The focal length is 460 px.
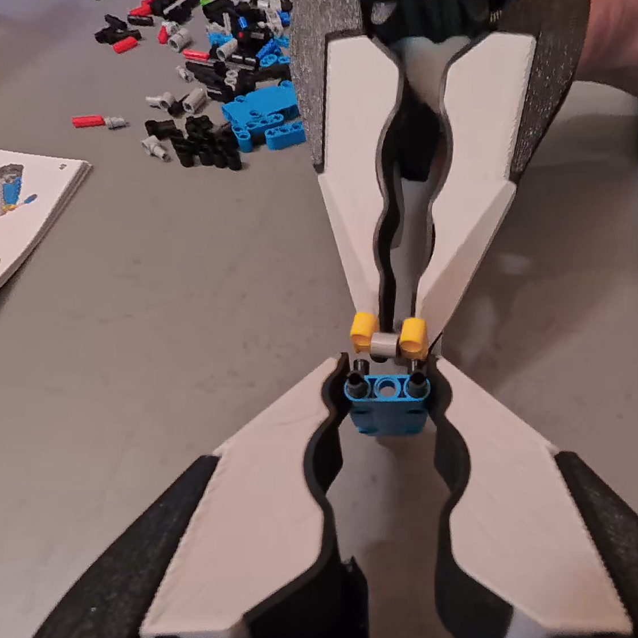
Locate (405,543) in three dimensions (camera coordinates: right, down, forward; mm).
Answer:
(32, 82, 153)

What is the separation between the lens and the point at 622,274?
22.6 cm

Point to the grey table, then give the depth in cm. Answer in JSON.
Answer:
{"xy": [144, 330], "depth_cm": 22.2}

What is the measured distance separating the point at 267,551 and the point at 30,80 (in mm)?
366

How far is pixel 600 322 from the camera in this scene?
20.8 cm

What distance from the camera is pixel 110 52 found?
0.367 meters

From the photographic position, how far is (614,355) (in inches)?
7.71

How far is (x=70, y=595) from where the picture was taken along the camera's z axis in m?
0.067

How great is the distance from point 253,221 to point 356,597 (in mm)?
191

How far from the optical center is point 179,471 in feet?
0.587

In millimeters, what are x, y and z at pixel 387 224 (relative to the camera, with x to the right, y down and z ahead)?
(24, -30, 160)

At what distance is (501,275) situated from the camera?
9.07 inches

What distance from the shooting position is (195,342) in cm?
21.7

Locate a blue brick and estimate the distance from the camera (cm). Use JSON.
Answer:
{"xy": [385, 402], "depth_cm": 12.3}
